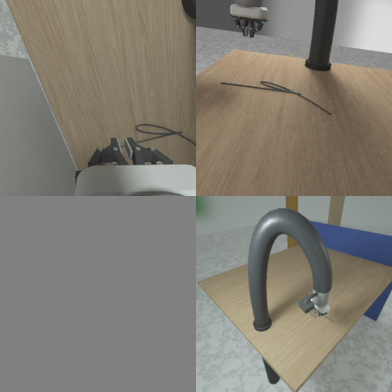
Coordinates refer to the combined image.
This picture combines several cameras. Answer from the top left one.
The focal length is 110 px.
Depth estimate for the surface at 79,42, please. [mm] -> 187 millimeters
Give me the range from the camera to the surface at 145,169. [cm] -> 7.0 centimeters
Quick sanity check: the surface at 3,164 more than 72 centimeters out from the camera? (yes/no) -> no
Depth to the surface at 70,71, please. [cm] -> 19.9 centimeters
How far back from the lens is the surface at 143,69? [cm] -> 20.5 centimeters
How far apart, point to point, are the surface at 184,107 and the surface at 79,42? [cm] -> 25.3 centimeters
